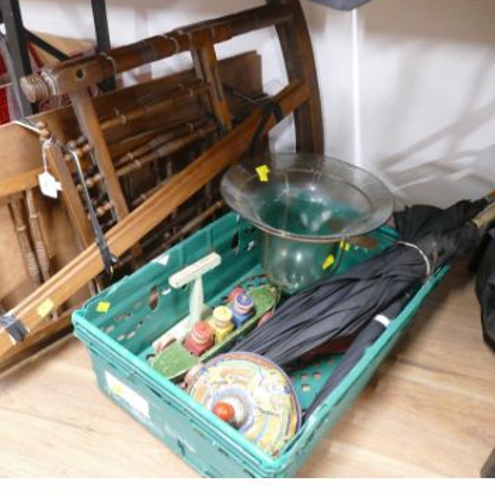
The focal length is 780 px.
From where this photo was taken, how far away is the wooden slat at (129,230), in feet? Roughly is fine. about 4 ft
Report the depth value at the black umbrella at (370,281). Report lengths in feet. Roughly is fine. about 4 ft
